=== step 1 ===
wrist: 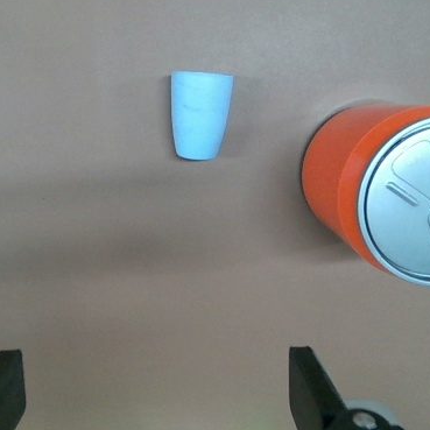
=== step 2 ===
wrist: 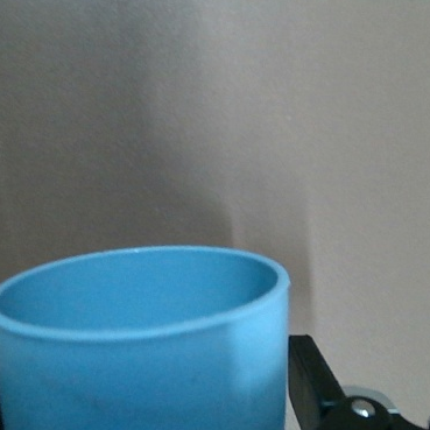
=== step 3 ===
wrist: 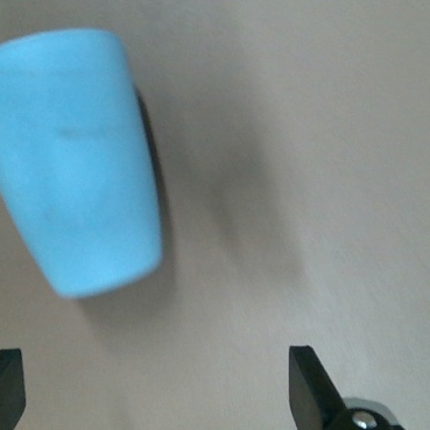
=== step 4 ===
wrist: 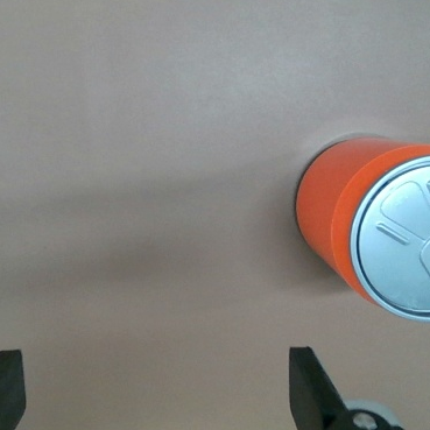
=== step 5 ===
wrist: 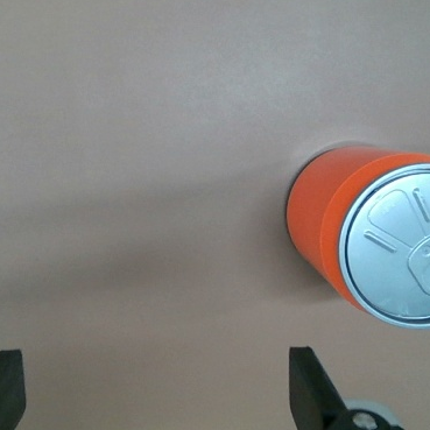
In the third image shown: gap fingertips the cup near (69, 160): 82 mm
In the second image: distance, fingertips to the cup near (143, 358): 77 mm
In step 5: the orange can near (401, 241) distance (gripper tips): 347 mm
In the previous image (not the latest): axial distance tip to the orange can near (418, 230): 263 mm
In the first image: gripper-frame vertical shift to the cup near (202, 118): up: 102 mm
